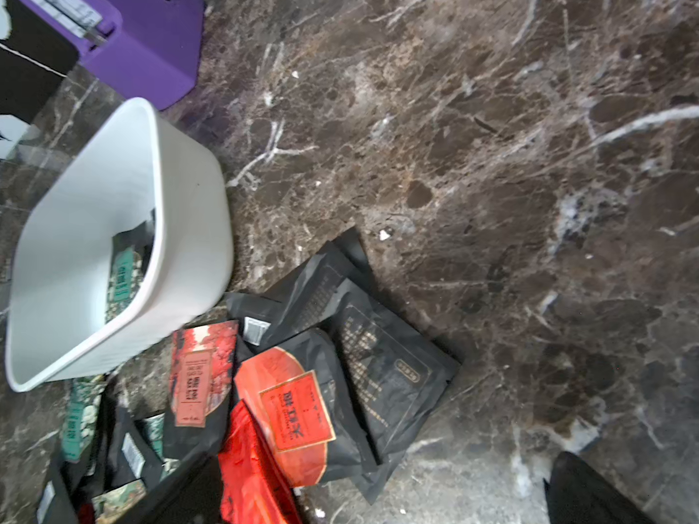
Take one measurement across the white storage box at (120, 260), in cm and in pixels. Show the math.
Actual span ≈ 24.3 cm
Endpoints: (14, 389), (210, 152)
Span in pixels = √((210 - 14)² + (389 - 152)²) = 308 px
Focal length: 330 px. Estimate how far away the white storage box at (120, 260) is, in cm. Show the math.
Depth = focal length × actual span / span in pixels = 330 × 24.3 / 308 = 26.0 cm
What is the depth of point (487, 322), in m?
0.165
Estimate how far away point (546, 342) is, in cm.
15.1
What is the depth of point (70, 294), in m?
0.332
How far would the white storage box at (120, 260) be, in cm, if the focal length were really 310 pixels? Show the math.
Depth = focal length × actual span / span in pixels = 310 × 24.3 / 308 = 24.5 cm
